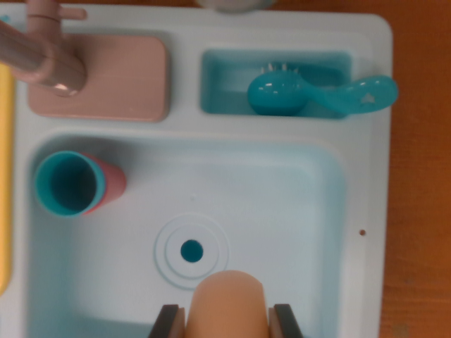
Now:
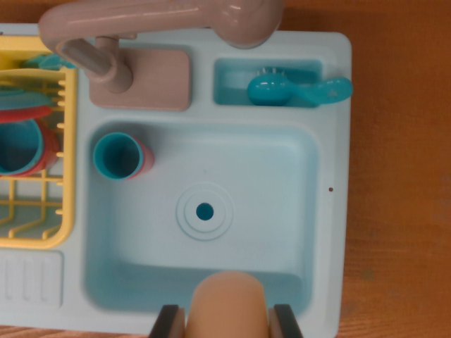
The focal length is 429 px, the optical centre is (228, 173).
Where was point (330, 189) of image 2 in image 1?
[362, 232]
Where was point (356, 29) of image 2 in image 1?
[388, 15]
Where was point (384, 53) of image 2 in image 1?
[425, 47]
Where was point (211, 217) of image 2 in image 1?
[199, 258]
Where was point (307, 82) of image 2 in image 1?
[328, 83]
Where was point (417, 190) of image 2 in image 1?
out of view
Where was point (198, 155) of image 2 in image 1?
[183, 178]
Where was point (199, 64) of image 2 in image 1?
[181, 57]
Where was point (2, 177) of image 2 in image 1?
out of view
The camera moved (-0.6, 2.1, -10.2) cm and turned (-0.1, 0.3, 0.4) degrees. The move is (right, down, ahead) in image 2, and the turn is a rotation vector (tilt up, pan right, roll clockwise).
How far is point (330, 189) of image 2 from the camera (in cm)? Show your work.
Match in image 1: (362, 232)
Lens distortion: small
With the camera's turn undone = (362, 232) rotated by (0.1, -0.3, -0.4) degrees = (360, 230)
Parallax in y = 230 - 189 = 41 px
Pixels from centre = 230 - 173 = 57 px
Depth = (focal length * move down - pixels from centre * move ahead) / parallax = (429 * 2.1 - 57 * (-10.2)) / 41 = (900.9 - (-581.4)) / 41 = 1482.3 / 41 = 36.2 cm
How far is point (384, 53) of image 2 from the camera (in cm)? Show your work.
Match in image 1: (425, 47)
Lens distortion: small
With the camera's turn undone = (425, 47) rotated by (0.1, -0.3, -0.4) degrees = (422, 45)
Parallax in x = 422 - 384 = 38 px
Pixels from centre = 422 - 228 = 194 px
Depth = (focal length * move right - pixels from centre * move ahead) / parallax = (429 * (-0.6) - 194 * (-10.2)) / 38 = (-257.4 - (-1978.8)) / 38 = 1721.4 / 38 = 45.3 cm
